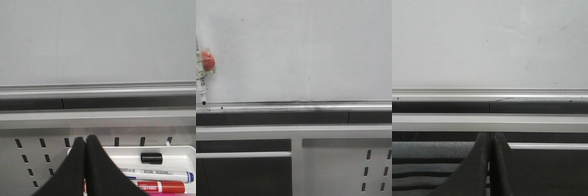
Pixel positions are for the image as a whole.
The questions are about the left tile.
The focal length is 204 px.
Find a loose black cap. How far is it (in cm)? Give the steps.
Location: (151, 158)
Edges: (141, 158), (162, 158)
Apparent size = 162 - 141 = 21 px
Real size ~ 3.2 cm
Distance = focal length * real size / apparent size = 204 * 3.2 / 21 = 31.1 cm
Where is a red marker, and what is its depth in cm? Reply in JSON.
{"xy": [160, 186], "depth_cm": 28.7}
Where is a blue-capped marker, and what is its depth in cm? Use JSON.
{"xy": [160, 175], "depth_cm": 30.1}
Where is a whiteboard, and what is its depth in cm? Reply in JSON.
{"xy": [77, 41], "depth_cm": 22.5}
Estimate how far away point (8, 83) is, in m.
0.260
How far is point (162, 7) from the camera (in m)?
0.204
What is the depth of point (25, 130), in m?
0.320
